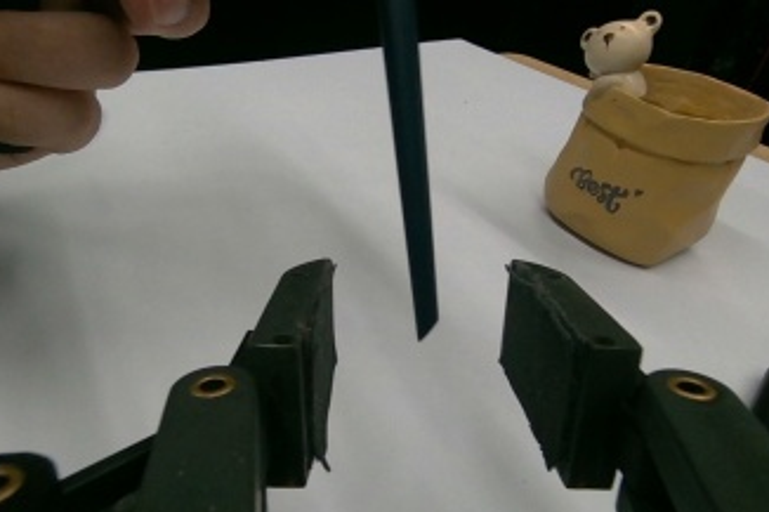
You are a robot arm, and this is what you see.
The physical width of the tan cup at [642, 171] comes out to 75 millimetres.
The z-distance from the camera to the tan cup at [642, 171] is 232 millimetres.
